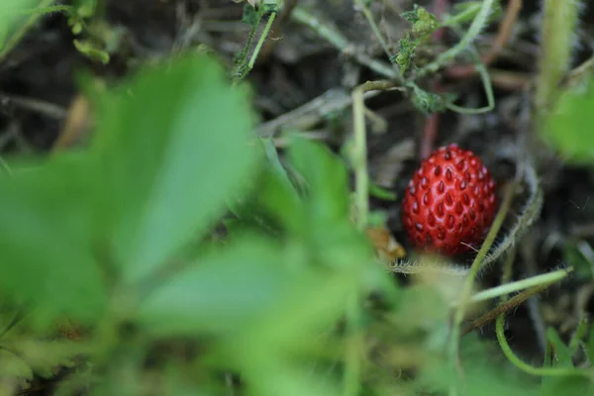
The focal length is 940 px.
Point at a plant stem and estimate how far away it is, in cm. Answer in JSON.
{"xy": [473, 276], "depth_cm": 10.6}
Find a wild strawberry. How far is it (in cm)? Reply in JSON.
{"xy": [449, 202], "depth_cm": 12.4}
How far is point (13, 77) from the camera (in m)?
0.149
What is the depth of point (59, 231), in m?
0.078
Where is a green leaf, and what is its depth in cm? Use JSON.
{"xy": [170, 156], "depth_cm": 7.9}
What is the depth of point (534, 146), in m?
0.142
